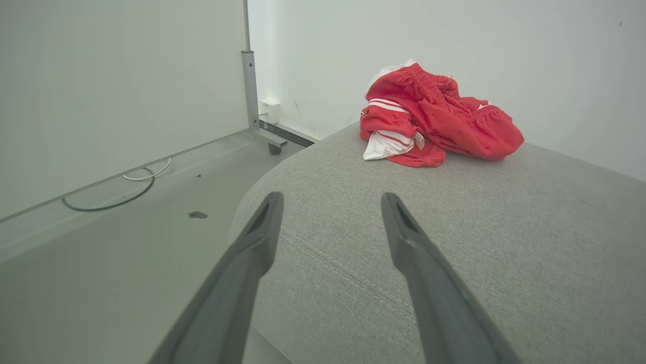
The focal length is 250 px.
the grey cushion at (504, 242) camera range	24.7 cm
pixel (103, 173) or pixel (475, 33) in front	pixel (475, 33)
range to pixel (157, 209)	74.5 cm
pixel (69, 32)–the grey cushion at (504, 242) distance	95.0 cm
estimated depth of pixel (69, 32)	53.6 cm
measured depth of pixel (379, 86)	37.8 cm
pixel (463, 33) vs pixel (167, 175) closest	pixel (463, 33)
